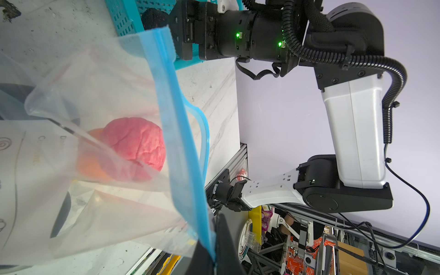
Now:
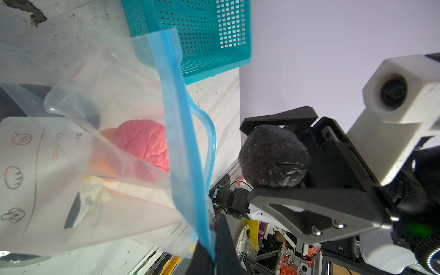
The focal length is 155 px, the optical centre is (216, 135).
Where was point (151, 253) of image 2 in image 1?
[150, 250]
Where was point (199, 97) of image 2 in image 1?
[192, 92]
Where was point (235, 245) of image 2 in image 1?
[237, 241]
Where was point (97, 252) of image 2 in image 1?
[92, 252]
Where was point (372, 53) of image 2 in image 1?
hidden
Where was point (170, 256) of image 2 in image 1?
[169, 254]
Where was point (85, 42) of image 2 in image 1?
[65, 38]
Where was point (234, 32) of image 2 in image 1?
hidden
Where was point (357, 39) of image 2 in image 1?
hidden
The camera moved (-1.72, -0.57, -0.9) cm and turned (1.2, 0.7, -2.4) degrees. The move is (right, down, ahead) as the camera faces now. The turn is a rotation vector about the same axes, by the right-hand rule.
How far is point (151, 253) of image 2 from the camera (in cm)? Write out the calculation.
In image 1: (150, 250)
Lens distortion: small, but non-square pixels can throw off triangulation
Depth by eye ≈ 37.0 cm
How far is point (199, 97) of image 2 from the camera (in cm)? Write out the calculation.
In image 1: (192, 92)
Lens distortion: small
Corrected for the turn = (192, 92) rotated by (-1.2, -0.7, 2.4) degrees = (192, 94)
Disparity in x = 192 - 199 = -7 px, too small to triangulate
Depth by eye ≈ 45.1 cm
